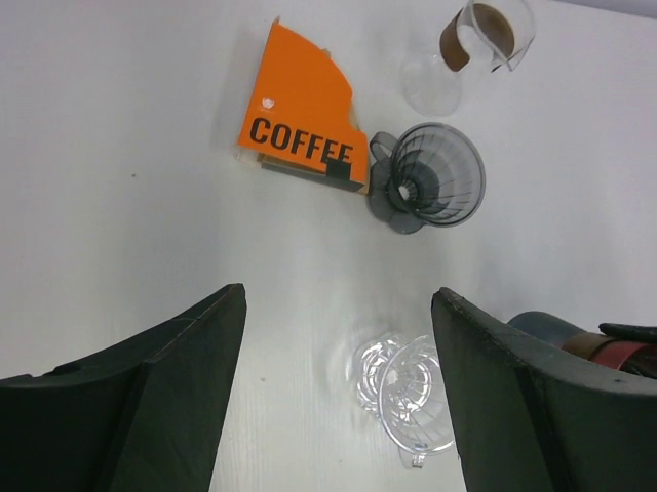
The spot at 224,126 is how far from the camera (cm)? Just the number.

42.1

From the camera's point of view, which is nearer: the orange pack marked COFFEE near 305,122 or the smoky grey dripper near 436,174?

orange pack marked COFFEE

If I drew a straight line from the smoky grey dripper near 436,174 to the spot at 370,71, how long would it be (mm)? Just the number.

152

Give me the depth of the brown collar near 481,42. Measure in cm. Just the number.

38.4

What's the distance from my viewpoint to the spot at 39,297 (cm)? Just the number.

35.6

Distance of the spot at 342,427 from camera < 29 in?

Yes

